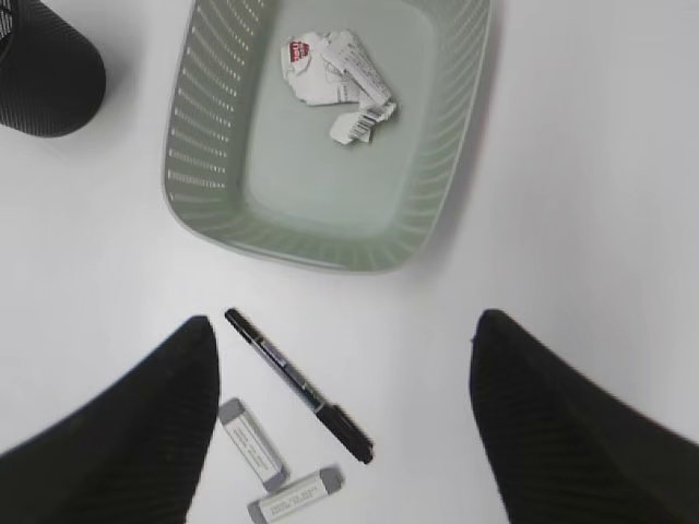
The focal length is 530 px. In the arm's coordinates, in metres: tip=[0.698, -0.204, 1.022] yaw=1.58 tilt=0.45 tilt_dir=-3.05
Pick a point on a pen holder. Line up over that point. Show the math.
Pen holder: at (51, 68)
Going straight down, the gripper lands at: (353, 286)
Offset right in the image ~ -0.172 m
Offset up in the image ~ 0.129 m
Image right, in the arm's axes = (cos(yaw), sin(yaw)) = (cos(1.58), sin(1.58)) = (-0.009, 1.000)
Image up, in the arm's axes = (-sin(yaw), cos(yaw)) = (-1.000, -0.009)
Move = offset right * image right + offset up * image up = -0.172 * (-0.009, 1.000) + 0.129 * (-1.000, -0.009) = (-0.127, -0.173) m
New position = tip + move = (0.698, -0.204) + (-0.127, -0.173) = (0.571, -0.377) m
Length of the move = sqrt((-0.127)**2 + (-0.173)**2) = 0.215 m
Lined up before the move (within 0.02 m)? 0.215 >= 0.02, so no
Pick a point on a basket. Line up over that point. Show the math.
Basket: at (260, 182)
Going straight down, the gripper lands at: (353, 286)
Offset right in the image ~ -0.063 m
Offset up in the image ~ 0.072 m
Image right, in the arm's axes = (cos(yaw), sin(yaw)) = (cos(1.58), sin(1.58)) = (-0.009, 1.000)
Image up, in the arm's axes = (-sin(yaw), cos(yaw)) = (-1.000, -0.009)
Move = offset right * image right + offset up * image up = -0.063 * (-0.009, 1.000) + 0.072 * (-1.000, -0.009) = (-0.071, -0.064) m
New position = tip + move = (0.698, -0.204) + (-0.071, -0.064) = (0.627, -0.268) m
Length of the move = sqrt((-0.071)**2 + (-0.064)**2) = 0.096 m
Lined up before the move (within 0.02 m)? 0.096 >= 0.02, so no
